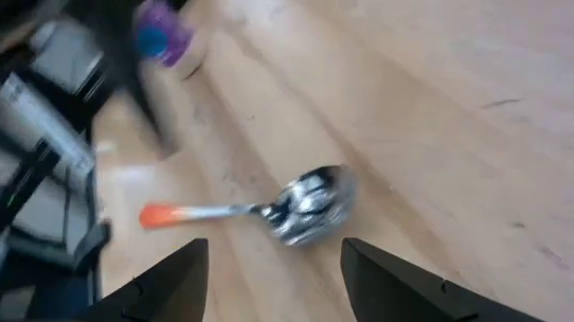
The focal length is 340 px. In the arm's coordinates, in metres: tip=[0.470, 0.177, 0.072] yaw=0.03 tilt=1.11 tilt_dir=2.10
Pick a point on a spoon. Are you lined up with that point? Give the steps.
Spoon: at (310, 208)
Spot straight below the gripper: (370, 292)
Gap right in the image: about -0.012 m
Gap up in the image: about 0.038 m
Image right, in the arm's axes = (cos(yaw), sin(yaw)) = (cos(0.03), sin(0.03)) = (1.000, 0.030)
Image up, in the arm's axes = (-sin(yaw), cos(yaw)) = (-0.030, 1.000)
Move = gap right * image right + gap up * image up = -0.012 * (1.000, 0.030) + 0.038 * (-0.030, 1.000) = (-0.013, 0.038) m
Goal = tip + move = (0.470, 0.177) + (-0.013, 0.038) = (0.457, 0.215) m
Length of the move = sqrt((-0.013)^2 + 0.038^2) = 0.040 m
Lined up (within 0.02 m)? 0.040 >= 0.02, so no
